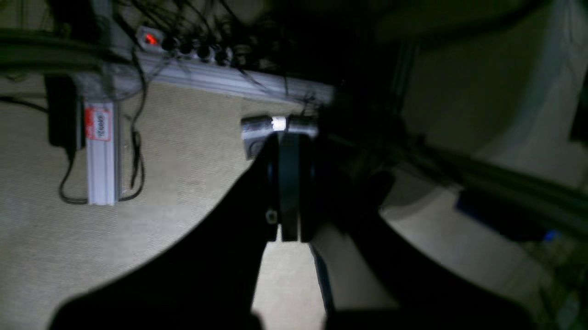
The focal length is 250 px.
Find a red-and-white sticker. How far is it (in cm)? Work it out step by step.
Pixel: (98, 123)
Edge pixels: (98, 109), (98, 140)
Apparent size = 140 - 109 = 31 px
Actual size ≈ 7.7 cm
Distance from the camera = focal length · actual size / apparent size = 250 · 7.7 / 31 = 62.1 cm
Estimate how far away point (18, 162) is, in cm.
69.5
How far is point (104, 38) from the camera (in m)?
0.51
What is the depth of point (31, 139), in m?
0.68
